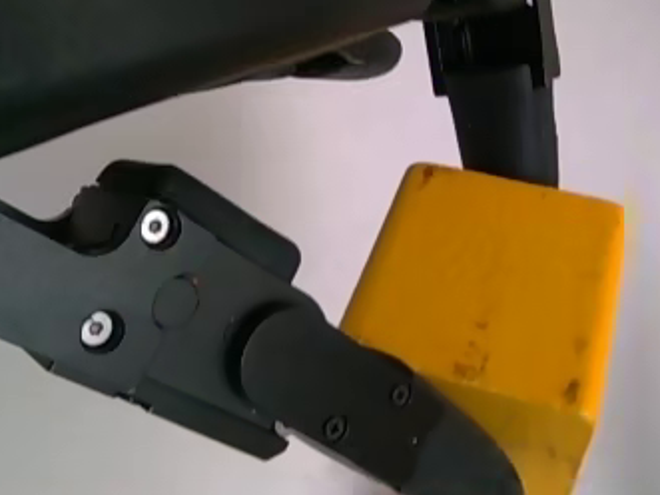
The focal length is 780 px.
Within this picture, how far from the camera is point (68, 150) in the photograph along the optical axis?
9.33 inches

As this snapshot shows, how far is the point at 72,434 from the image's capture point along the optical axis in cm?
21.2

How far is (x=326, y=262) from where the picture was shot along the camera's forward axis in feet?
0.950

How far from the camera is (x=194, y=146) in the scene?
0.269 m

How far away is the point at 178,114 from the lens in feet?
0.884

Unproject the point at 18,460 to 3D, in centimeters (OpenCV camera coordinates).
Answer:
(-7.7, 5.2, 20.2)

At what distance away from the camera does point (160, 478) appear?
0.731 feet

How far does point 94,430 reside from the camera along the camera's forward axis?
0.709 ft

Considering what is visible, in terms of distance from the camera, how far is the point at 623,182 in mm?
452

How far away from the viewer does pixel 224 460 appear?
23.6 cm

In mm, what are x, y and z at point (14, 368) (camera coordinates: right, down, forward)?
(-81, 31, 209)
